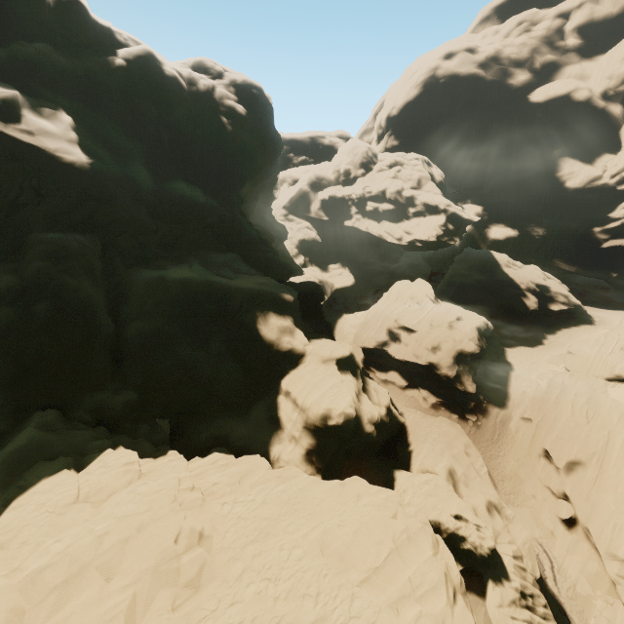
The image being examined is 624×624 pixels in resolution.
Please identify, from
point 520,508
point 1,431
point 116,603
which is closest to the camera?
point 116,603

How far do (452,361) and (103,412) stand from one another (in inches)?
1337

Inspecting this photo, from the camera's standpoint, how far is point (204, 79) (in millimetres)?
36812

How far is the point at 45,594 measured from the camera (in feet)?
34.9

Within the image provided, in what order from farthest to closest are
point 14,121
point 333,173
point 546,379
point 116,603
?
1. point 333,173
2. point 546,379
3. point 14,121
4. point 116,603

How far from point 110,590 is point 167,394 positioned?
12248mm

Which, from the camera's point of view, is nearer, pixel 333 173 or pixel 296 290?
pixel 296 290

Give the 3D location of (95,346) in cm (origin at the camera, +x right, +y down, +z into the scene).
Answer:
(-1446, 231, 2080)

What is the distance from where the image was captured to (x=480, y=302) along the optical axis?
54969 millimetres

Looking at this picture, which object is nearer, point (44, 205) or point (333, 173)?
point (44, 205)

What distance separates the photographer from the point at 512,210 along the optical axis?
7625 cm

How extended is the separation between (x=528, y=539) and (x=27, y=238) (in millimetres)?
39512

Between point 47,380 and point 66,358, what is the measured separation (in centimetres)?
156

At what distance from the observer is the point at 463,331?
128 ft

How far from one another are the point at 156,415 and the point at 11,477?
847 cm

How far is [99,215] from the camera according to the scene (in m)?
24.0

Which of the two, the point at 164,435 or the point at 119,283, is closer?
the point at 164,435

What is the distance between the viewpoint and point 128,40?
32.9 m

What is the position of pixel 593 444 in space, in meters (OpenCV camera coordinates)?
(23.34, 10.96, 25.89)

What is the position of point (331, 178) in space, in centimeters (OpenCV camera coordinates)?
(439, -2922, 6850)

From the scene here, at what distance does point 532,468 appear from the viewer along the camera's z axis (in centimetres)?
2850

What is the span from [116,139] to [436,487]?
125 ft

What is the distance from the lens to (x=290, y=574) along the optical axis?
12.7 m
